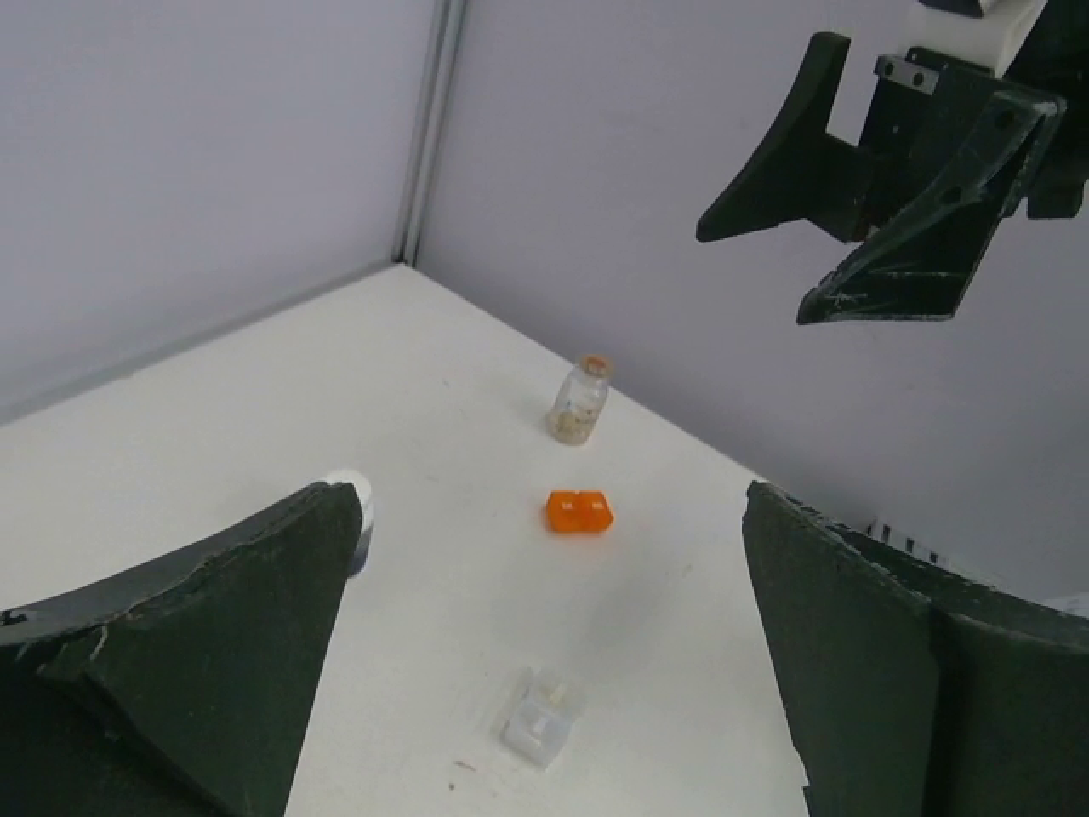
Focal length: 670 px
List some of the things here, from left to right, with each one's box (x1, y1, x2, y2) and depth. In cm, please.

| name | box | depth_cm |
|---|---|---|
| orange plastic object | [546, 490, 614, 534] | 63.3 |
| glass bottle with cork | [548, 356, 613, 446] | 70.6 |

